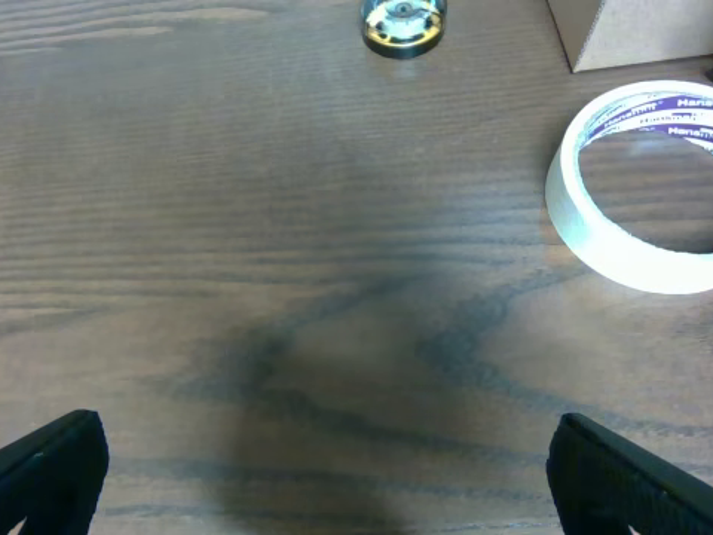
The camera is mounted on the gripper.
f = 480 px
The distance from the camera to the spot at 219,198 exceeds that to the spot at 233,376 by 4 centimetres.
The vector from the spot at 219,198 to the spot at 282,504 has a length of 14 centimetres.
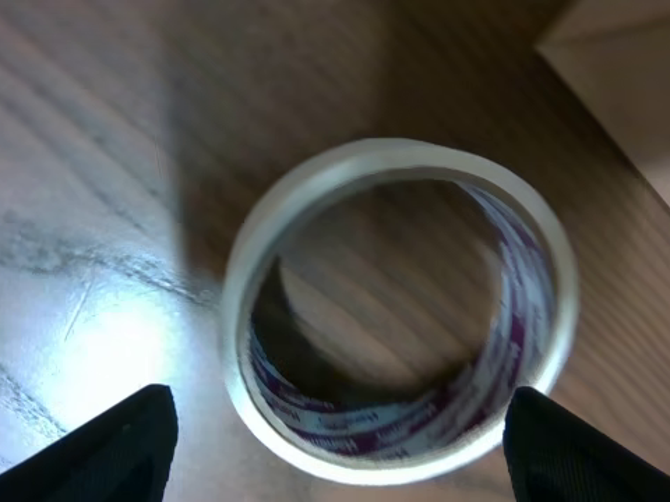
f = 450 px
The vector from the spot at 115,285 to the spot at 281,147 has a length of 6 centimetres.
